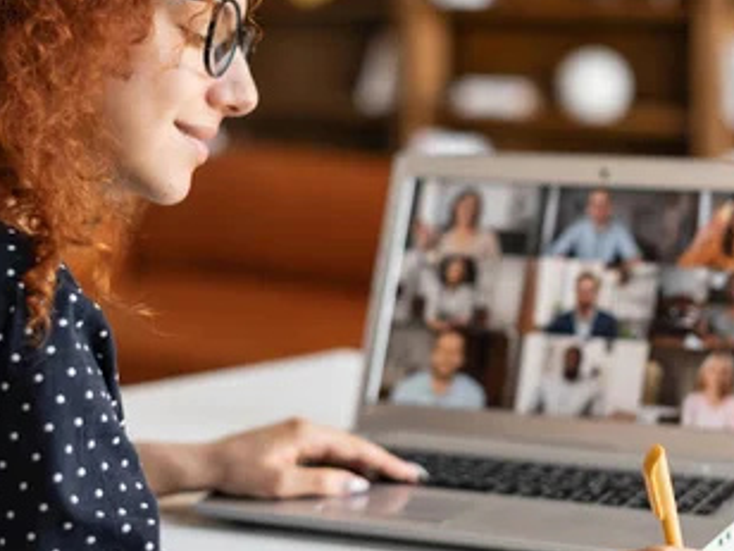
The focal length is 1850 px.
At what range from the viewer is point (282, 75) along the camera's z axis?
22.4ft

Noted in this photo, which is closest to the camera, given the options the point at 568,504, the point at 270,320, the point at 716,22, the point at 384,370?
the point at 568,504

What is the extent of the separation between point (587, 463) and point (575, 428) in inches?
2.2

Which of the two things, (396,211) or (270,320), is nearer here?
(396,211)

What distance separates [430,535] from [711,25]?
444 cm

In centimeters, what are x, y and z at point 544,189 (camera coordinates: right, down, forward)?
(17, -8, 177)

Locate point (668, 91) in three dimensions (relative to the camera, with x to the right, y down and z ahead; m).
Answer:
(0.98, -0.60, 5.98)

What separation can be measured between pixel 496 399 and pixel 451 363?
0.20 feet

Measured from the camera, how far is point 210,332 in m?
4.45

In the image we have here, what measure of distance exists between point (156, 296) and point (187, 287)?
146 millimetres

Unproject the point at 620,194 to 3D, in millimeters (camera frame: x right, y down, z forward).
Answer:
(237, -76, 1724)

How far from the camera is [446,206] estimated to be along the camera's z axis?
70.9 inches

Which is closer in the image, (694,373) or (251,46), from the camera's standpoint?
(251,46)

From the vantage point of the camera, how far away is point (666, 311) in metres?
1.66

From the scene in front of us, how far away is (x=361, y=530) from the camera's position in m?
1.41

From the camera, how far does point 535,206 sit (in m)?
1.76

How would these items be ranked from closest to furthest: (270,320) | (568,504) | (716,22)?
(568,504), (270,320), (716,22)

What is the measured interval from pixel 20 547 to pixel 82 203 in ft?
0.76

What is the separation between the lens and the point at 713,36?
18.4 feet

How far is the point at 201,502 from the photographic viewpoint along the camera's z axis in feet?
4.93

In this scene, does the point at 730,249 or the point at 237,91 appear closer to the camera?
the point at 237,91

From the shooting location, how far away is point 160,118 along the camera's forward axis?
1.19 m

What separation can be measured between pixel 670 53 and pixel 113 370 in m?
5.04
